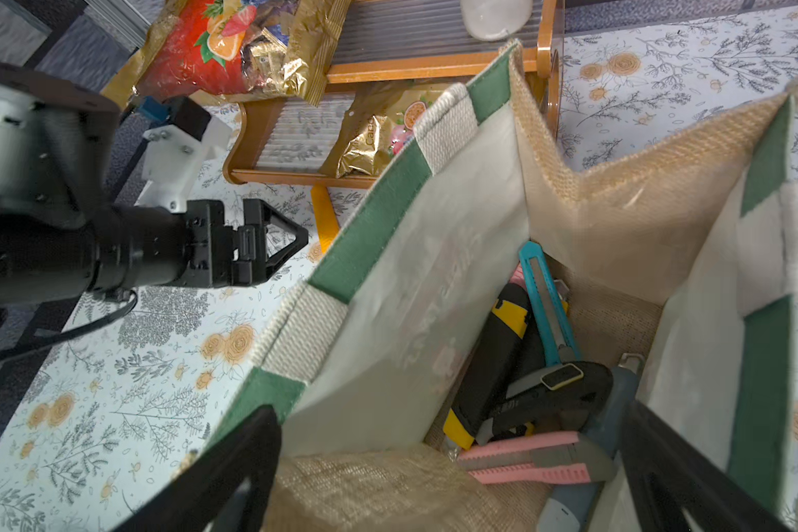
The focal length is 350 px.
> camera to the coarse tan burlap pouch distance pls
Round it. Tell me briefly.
Close to 21 cm.
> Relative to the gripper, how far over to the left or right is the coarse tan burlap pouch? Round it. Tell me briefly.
Just about 14 cm to the right.
